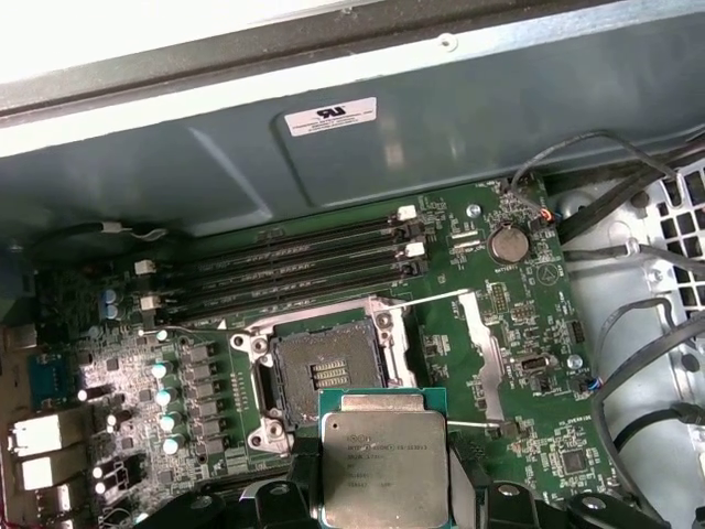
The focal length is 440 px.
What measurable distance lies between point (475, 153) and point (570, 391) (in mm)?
140

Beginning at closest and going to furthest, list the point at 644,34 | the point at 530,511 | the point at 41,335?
the point at 530,511, the point at 644,34, the point at 41,335

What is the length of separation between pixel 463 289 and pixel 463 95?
0.123 meters

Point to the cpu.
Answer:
(383, 462)

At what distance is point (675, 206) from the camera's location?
237 millimetres

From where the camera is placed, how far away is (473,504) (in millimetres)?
112

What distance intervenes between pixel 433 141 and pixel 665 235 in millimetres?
163

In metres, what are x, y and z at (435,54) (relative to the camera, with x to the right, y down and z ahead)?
(0.020, -0.052, 0.105)

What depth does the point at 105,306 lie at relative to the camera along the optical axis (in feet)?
0.823

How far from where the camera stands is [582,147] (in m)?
0.234

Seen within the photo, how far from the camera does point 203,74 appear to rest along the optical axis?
10.7 centimetres

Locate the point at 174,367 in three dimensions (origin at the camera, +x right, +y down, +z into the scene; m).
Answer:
(-0.101, 0.055, 0.247)

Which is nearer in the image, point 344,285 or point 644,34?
point 644,34

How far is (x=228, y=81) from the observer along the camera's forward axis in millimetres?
106

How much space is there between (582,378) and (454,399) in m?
0.069

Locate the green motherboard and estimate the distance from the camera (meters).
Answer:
[500, 375], 0.240 meters

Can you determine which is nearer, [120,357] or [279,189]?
[279,189]

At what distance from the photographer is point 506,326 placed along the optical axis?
0.798 ft

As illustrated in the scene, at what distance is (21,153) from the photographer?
0.353ft
